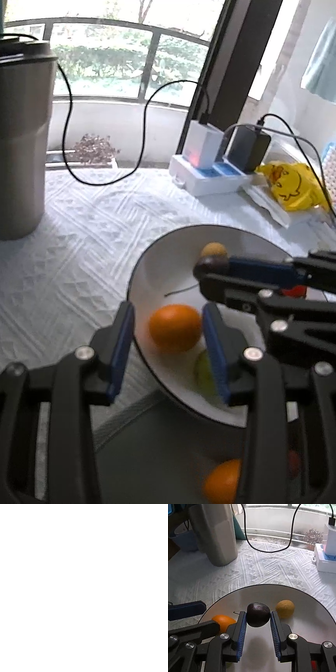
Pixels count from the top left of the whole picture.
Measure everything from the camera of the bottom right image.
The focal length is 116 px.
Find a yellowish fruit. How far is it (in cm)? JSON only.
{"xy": [285, 608], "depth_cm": 14.0}
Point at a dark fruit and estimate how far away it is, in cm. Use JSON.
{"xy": [258, 617], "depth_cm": 11.4}
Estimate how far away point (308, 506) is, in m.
1.290
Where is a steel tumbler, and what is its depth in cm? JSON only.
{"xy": [212, 530], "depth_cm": 18.4}
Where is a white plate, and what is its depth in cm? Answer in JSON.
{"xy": [321, 621], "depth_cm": 12.4}
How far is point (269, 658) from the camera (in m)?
0.118
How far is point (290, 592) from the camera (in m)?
0.154
